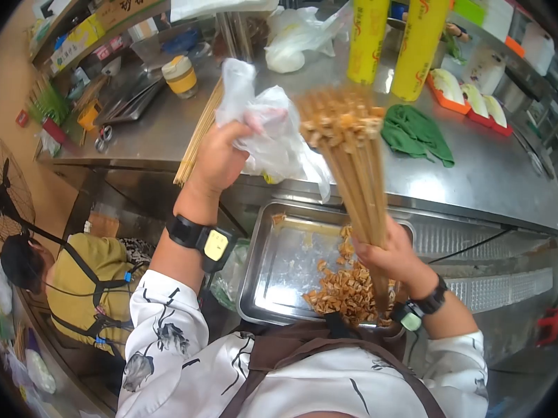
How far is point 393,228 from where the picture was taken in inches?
10.40

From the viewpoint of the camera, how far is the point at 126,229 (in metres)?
1.25

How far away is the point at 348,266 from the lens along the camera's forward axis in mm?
474

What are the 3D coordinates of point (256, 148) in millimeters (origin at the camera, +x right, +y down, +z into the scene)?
(-28, -77, 268)

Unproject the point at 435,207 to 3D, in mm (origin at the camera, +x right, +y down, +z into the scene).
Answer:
(345, -1, 383)

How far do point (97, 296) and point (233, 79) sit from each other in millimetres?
612

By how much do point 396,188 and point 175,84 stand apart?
60.2 centimetres

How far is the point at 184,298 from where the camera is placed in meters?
0.26

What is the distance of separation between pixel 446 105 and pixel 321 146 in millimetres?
562

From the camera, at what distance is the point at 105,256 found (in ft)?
1.63

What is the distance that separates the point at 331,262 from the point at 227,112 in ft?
1.29

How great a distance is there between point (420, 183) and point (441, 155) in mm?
112

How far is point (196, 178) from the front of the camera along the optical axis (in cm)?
25.2

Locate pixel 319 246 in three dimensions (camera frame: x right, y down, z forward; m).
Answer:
(0.096, 0.091, 0.507)

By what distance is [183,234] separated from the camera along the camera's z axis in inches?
10.12

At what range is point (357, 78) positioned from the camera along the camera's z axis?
1.591 ft

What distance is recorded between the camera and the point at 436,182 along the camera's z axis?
365 millimetres
